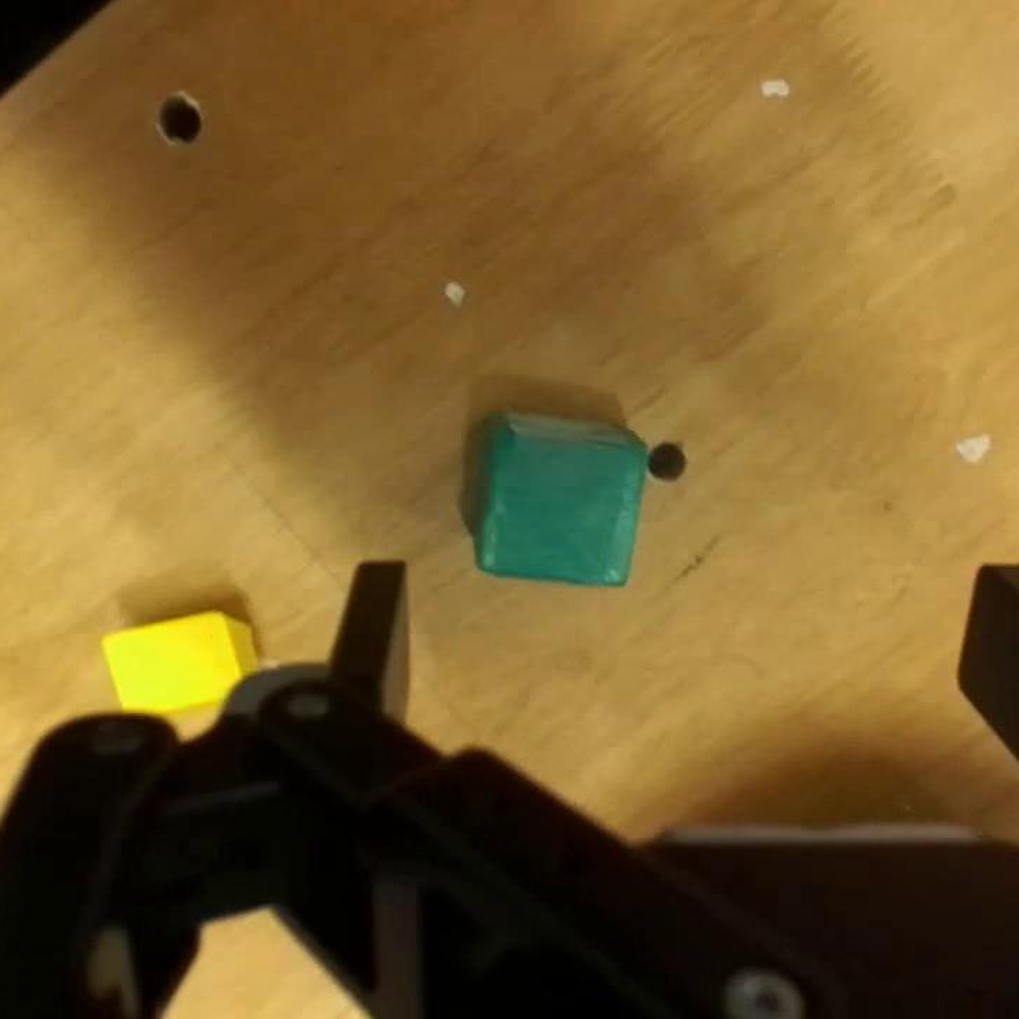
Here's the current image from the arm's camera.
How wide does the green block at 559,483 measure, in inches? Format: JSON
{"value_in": 1.4}

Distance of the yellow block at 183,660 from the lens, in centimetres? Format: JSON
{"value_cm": 23.2}

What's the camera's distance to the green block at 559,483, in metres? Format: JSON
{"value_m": 0.221}

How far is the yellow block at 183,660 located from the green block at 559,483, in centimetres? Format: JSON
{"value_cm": 9.3}

